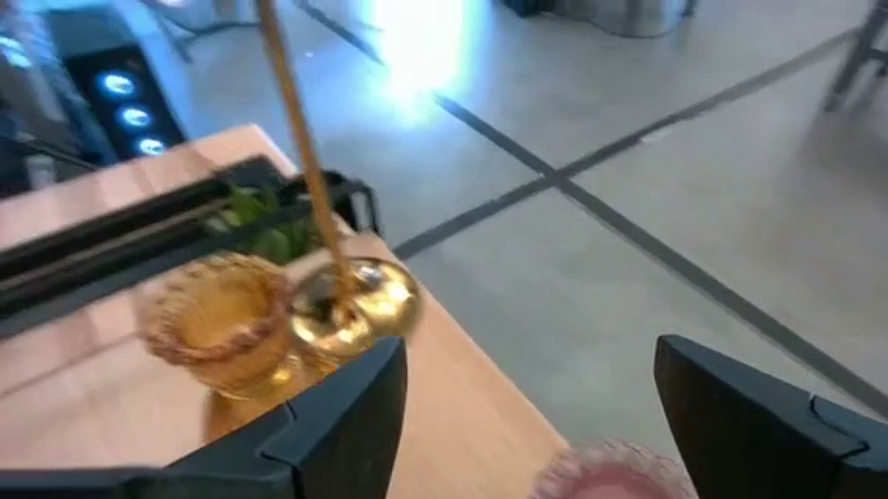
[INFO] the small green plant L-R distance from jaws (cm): left 15.4
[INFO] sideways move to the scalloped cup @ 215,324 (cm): left 9.0
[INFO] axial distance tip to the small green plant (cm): 23.5
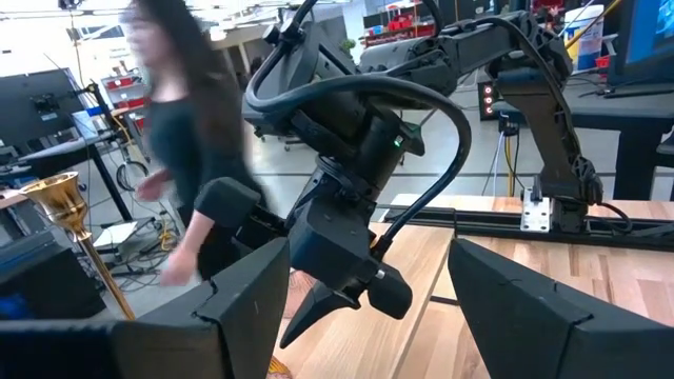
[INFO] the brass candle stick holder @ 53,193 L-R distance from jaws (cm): left 19.3
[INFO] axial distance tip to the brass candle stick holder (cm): 10.4
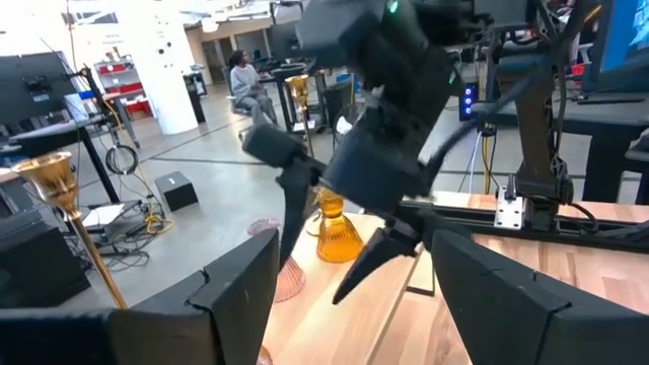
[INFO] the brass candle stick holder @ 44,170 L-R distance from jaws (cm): left 19.4
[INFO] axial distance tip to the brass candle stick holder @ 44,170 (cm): 10.3
